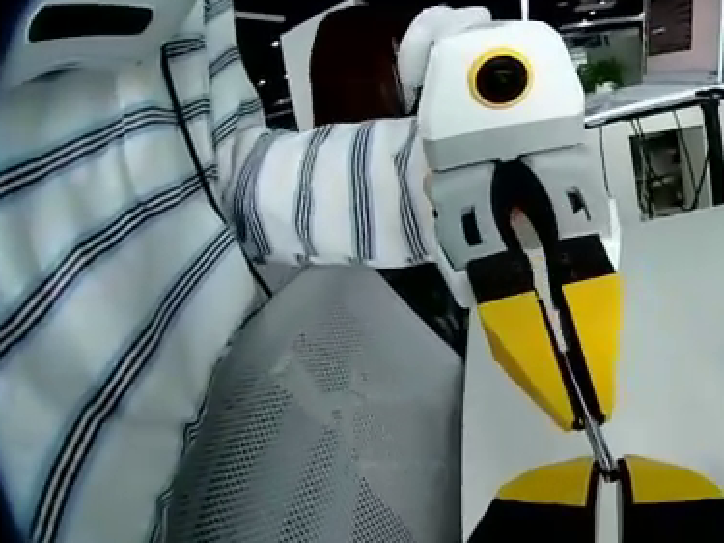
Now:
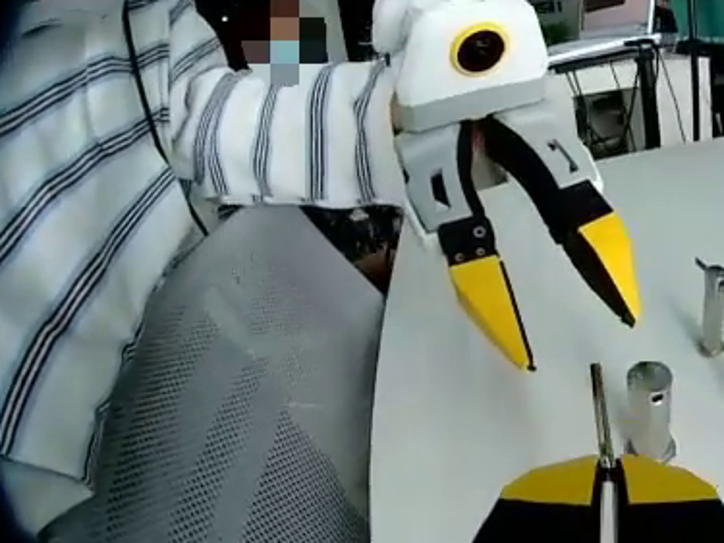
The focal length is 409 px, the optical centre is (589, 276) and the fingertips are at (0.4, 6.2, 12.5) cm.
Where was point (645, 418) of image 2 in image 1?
out of view
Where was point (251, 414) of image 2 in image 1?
[332, 488]
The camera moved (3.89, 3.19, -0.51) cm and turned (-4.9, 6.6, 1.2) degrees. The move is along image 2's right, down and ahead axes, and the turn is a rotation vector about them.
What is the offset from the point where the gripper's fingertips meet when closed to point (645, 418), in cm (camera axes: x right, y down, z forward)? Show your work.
In image 1: out of view, so can't triangulate
Depth by eye ~ 17.3 cm
Right of the camera ~ 2.5 cm
Down from the camera ~ 6.3 cm
From the fingertips = (right, down, depth) - fingertips = (2.5, 6.3, 17.3) - (0.4, 6.2, 12.5) = (2.1, 0.1, 4.8) cm
Would closing now pinch that exact spot? no
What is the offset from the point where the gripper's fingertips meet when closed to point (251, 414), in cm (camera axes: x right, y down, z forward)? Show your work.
In image 1: (332, 488)
Lens distortion: too large to triangulate
Depth by eye ~ 18.1 cm
Right of the camera ~ -21.3 cm
Down from the camera ~ 8.7 cm
From the fingertips = (right, down, depth) - fingertips = (-21.3, 8.7, 18.1) - (0.4, 6.2, 12.5) = (-21.7, 2.5, 5.6) cm
Would closing now pinch that exact spot? no
